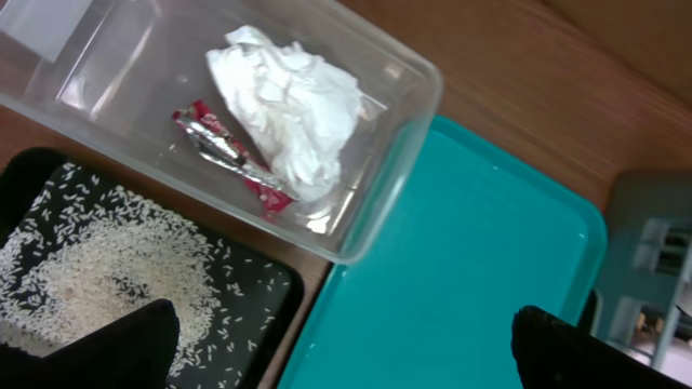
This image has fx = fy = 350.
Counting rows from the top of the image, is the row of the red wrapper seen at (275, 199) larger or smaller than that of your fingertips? The row number is smaller for the red wrapper seen at (275, 199).
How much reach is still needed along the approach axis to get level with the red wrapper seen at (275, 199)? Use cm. 24 cm ahead.
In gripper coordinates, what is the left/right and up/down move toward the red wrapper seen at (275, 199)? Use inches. You'd move 3 in to the left and 3 in down.
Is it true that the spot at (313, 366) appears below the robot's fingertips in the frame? Yes.
